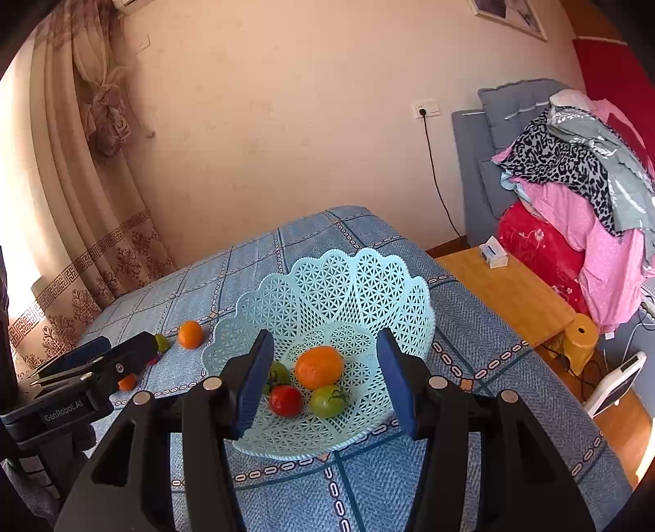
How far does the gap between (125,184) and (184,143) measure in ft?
1.177

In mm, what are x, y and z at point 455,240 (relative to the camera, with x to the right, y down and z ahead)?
(856, -199, 1494)

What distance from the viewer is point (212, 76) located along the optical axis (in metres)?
0.825

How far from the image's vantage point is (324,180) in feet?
3.882

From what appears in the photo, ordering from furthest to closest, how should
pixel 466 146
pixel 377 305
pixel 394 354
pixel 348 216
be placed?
pixel 466 146
pixel 348 216
pixel 377 305
pixel 394 354

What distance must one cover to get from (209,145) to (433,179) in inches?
47.14

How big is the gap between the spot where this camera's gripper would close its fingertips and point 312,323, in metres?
0.153

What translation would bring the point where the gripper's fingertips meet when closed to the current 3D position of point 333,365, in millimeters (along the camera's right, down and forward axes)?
(6, 40, 64)

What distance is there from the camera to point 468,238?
4.795ft

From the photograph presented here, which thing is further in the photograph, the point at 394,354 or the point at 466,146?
the point at 466,146

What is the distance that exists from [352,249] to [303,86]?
100.3 centimetres

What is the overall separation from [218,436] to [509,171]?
1.420 metres

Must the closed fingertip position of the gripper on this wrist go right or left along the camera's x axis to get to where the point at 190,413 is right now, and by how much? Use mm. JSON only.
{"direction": "left", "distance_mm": 41}

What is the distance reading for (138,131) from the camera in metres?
0.838

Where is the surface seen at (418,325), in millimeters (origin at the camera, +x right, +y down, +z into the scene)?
(72, 42, 183)

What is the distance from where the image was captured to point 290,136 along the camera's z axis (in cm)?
105.4

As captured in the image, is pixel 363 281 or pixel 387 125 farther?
pixel 387 125

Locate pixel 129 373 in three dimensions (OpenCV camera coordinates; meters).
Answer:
(-0.114, 0.060, 0.105)

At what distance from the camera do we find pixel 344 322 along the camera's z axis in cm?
26.4

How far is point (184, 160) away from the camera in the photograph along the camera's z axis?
3.233 feet

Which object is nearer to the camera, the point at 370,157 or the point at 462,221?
the point at 370,157

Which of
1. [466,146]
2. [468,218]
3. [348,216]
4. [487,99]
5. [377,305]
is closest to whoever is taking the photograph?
[377,305]

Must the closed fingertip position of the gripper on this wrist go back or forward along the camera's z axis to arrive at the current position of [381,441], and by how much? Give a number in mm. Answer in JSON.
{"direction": "forward", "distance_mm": 21}

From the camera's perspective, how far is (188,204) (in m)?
1.089

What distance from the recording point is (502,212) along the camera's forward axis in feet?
3.626

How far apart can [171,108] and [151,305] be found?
99.4 centimetres

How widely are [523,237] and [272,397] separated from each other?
4.216ft
